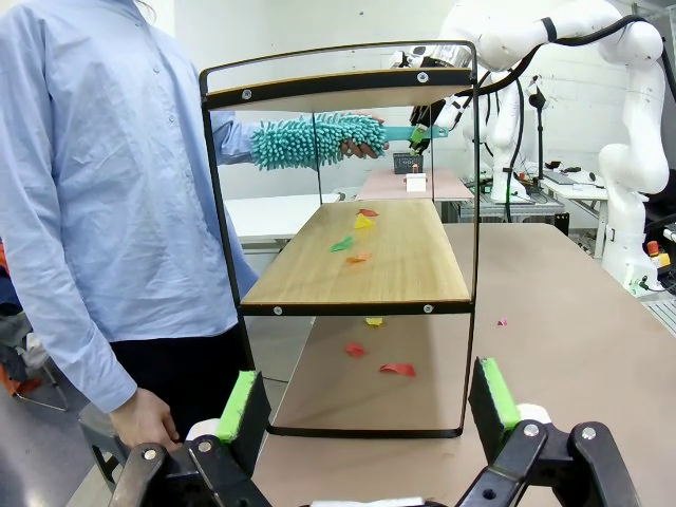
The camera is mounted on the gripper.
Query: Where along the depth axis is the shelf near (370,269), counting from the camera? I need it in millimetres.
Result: Estimated at 373 millimetres.
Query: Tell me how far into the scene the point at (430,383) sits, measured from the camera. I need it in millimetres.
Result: The point at (430,383) sits about 443 millimetres away.
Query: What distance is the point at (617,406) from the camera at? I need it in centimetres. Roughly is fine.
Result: That's 35 centimetres.
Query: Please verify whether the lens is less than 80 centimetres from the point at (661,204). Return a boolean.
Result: false
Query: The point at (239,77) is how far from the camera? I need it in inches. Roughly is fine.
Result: Somewhere near 92 inches.
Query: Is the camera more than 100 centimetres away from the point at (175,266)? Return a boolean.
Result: false
